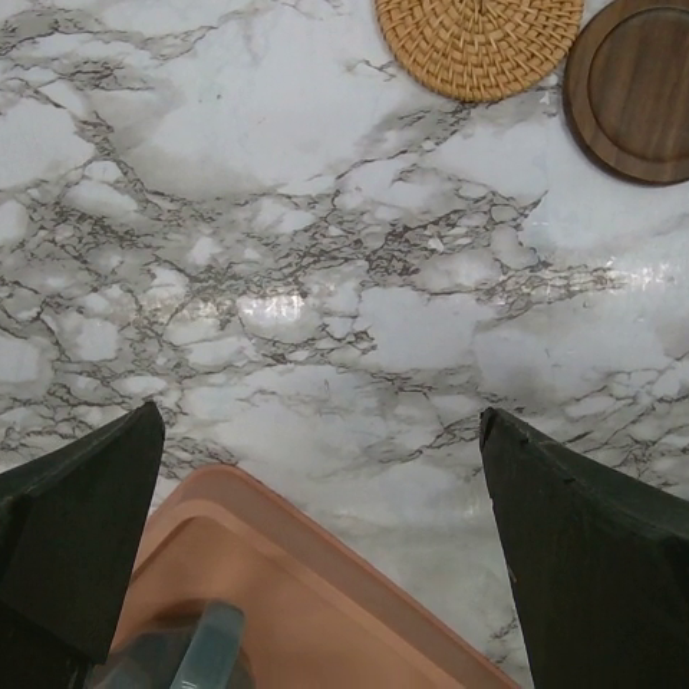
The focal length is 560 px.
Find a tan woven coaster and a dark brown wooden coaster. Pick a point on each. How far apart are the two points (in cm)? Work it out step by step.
Tan woven coaster: pixel (465, 49), depth ≈ 25.9 cm
Dark brown wooden coaster: pixel (661, 79), depth ≈ 26.0 cm
Gap across the image ≈ 9.3 cm
Depth gap = 26.0 - 25.9 = 0.1 cm
Distance = sqrt(gap across the image^2 + depth gap^2) = sqrt(9.3^2 + 0.1^2) = 9.3 cm
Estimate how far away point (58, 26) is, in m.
0.27
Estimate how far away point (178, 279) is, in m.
0.27
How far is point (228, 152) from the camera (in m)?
0.27
